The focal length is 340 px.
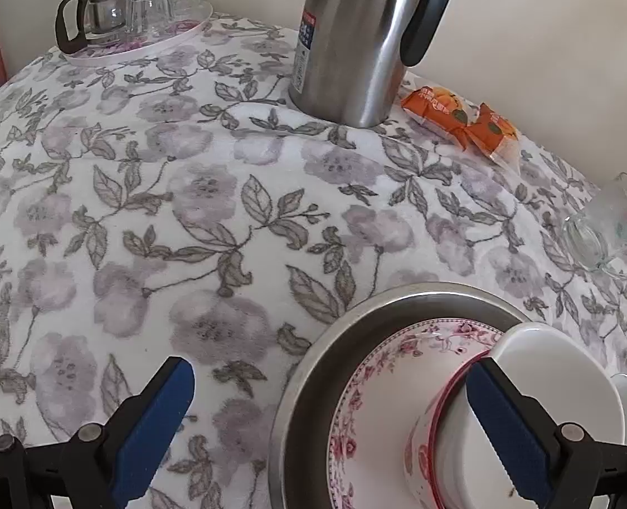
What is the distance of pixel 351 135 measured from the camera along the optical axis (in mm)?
345

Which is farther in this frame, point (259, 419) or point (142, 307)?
point (142, 307)

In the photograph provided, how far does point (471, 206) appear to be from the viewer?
33.7 centimetres

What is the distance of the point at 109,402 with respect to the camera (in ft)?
0.63

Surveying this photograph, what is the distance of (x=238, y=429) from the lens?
0.665ft

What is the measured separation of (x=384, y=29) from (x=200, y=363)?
0.32 metres

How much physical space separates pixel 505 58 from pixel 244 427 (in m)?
0.57

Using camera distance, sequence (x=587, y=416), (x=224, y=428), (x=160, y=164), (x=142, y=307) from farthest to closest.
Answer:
(x=160, y=164)
(x=142, y=307)
(x=224, y=428)
(x=587, y=416)

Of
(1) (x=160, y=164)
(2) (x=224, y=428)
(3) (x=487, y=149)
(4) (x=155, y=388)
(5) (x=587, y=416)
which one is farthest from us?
(3) (x=487, y=149)

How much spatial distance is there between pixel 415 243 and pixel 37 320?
33.6 centimetres

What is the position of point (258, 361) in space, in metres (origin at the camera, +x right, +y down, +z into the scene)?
(-0.038, 0.074, 0.228)

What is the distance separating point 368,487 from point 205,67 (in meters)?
0.48

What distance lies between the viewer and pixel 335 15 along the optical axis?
26.4 cm

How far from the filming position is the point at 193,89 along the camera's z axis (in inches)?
14.27

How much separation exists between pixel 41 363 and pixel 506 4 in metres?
0.67

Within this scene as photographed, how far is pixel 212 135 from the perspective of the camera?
1.028ft

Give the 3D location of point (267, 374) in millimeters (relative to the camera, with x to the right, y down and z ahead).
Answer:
(-32, 83, 225)

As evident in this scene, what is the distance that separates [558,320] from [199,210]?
1.211 feet

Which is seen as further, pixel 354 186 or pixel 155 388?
pixel 354 186

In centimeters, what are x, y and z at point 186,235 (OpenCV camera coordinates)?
(-10.4, -1.6, 26.7)

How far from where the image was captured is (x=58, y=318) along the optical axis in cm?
21.2

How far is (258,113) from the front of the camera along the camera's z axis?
351 millimetres
